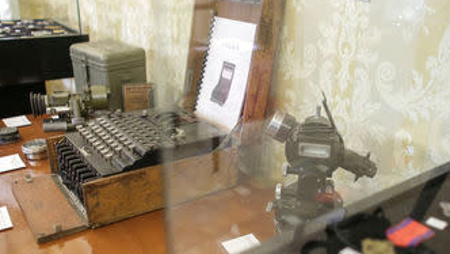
[request] From the viewpoint of this shot, is the enigma keyboard under 400 millimetres away?
[reply] no
[request] What's the z-distance of the white paper in frame at (225, 72) from the camera?
[reply] 1090 millimetres
[request] What's the z-distance of the open case lid at (263, 48) from the camera?
[reply] 1006 millimetres
[request] distance from camera to the wooden case of enigma machine at (145, 140)?
[reply] 1011 millimetres
[request] Give me the depth of the spot at (233, 150).
[reply] 1035 millimetres
[request] Estimate depth: the spot at (15, 235).
[reply] 939 millimetres
[request] Say how far the enigma keyboard at (130, 144) is from the white paper in frame at (225, 72).
[reply] 217 millimetres
